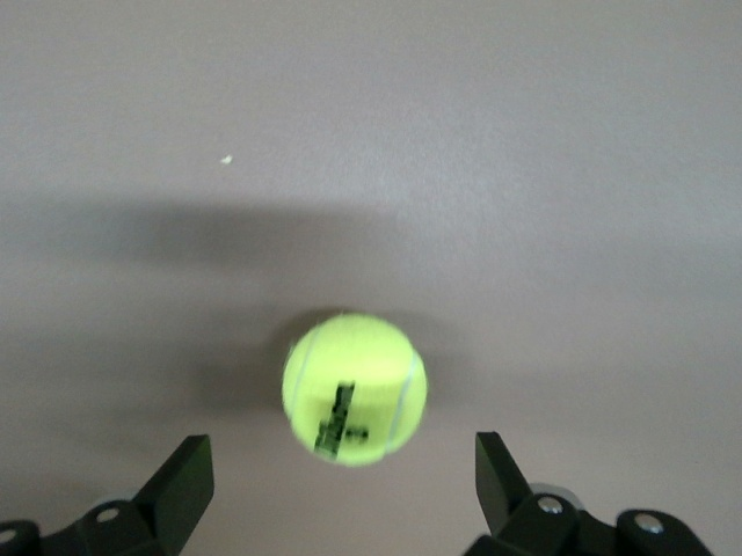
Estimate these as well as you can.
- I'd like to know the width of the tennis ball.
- Around 6.7 centimetres
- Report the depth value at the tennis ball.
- Around 19.0 centimetres
